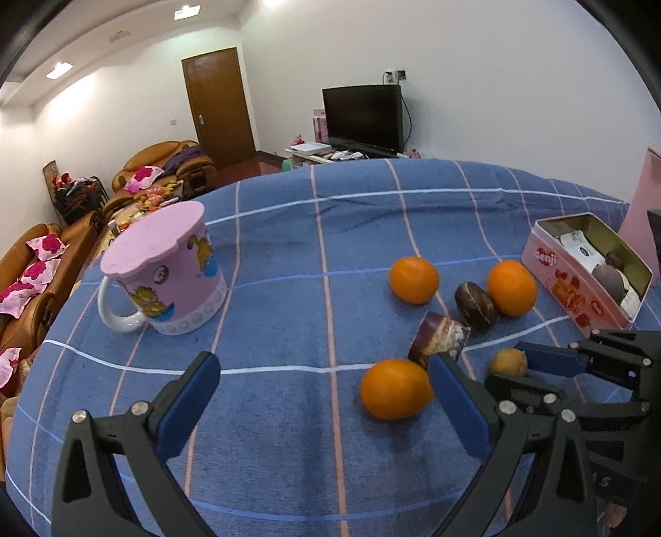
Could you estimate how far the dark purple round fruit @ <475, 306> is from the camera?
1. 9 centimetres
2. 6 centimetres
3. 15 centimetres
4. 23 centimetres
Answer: 3.
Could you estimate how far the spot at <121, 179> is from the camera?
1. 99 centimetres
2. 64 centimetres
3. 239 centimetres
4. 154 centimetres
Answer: 3.
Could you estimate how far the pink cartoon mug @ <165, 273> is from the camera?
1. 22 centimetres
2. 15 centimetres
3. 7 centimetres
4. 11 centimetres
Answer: 2.
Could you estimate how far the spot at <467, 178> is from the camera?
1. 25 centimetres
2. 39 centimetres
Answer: 1.
